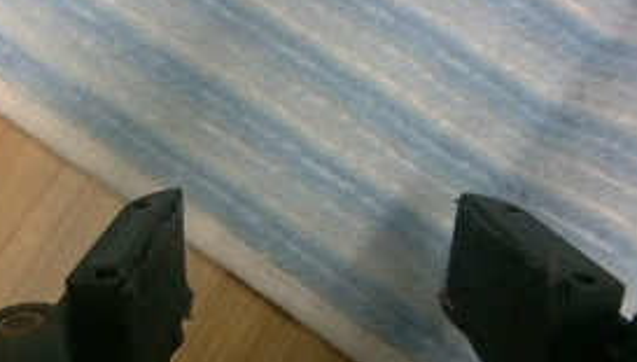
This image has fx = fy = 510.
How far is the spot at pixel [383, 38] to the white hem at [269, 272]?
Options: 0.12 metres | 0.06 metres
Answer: 0.06 metres
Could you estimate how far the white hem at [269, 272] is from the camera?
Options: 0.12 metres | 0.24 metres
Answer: 0.12 metres
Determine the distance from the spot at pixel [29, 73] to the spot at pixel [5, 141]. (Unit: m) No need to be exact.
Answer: 0.02 metres.
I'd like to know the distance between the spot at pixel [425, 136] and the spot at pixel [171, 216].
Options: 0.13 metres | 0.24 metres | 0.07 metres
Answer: 0.07 metres
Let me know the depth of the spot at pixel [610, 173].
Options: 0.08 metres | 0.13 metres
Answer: 0.13 metres
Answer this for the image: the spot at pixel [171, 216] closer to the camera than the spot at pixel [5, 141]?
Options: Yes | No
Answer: Yes
